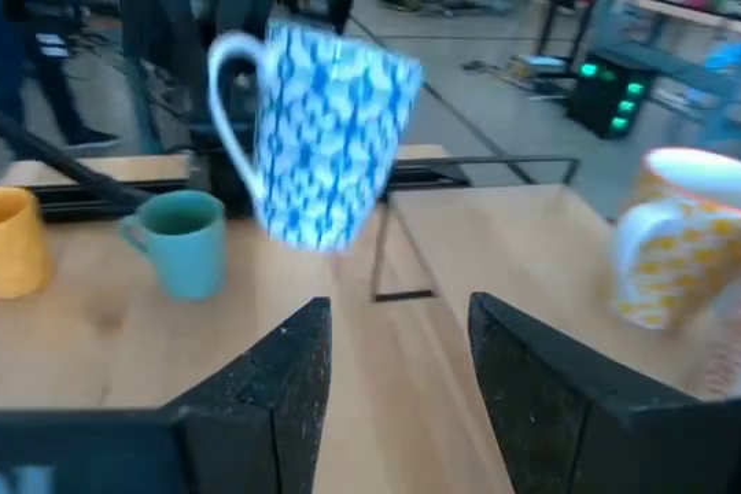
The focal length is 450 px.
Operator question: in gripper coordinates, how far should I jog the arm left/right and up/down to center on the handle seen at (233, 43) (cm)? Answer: Shift 6.9 centimetres to the left and 7.2 centimetres up.
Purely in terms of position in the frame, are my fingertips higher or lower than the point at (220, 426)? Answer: In the frame, the fingertips appear higher than the point at (220, 426).
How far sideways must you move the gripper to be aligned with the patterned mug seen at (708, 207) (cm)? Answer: It's 19.1 centimetres to the right.
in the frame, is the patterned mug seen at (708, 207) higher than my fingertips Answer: Yes.
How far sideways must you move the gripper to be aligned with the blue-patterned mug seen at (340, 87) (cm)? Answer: It's 1.7 centimetres to the left.
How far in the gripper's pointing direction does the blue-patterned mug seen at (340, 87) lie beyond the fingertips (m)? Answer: 0.126 metres along the approach axis.
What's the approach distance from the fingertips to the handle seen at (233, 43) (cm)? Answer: Around 13.8 centimetres to go.
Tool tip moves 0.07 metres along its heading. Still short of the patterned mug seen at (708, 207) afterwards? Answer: yes
